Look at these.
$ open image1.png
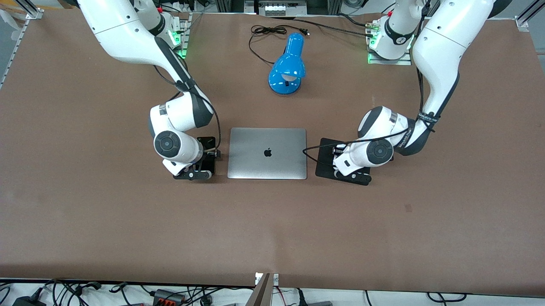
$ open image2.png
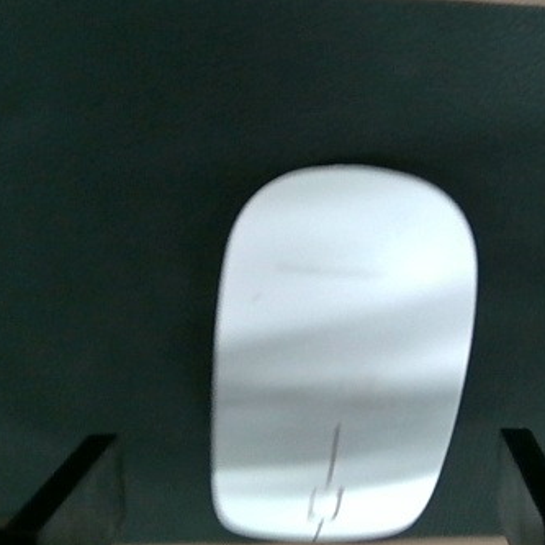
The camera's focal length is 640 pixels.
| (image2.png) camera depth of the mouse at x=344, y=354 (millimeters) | 146 |
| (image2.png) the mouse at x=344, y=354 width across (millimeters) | 59 |
